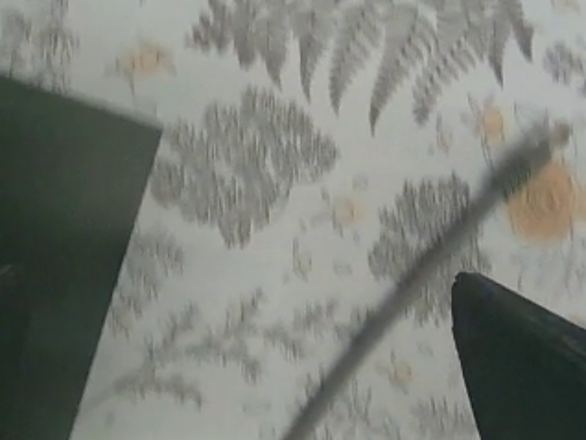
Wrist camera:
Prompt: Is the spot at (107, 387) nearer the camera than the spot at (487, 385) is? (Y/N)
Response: N

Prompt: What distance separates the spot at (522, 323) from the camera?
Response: The depth is 11.7 centimeters.

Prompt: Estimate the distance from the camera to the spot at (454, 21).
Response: Its depth is about 30.9 centimeters.

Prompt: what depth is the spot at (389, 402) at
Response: Roughly 30.1 centimeters from the viewpoint.

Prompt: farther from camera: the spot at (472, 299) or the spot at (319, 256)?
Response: The spot at (319, 256), it's more distant.

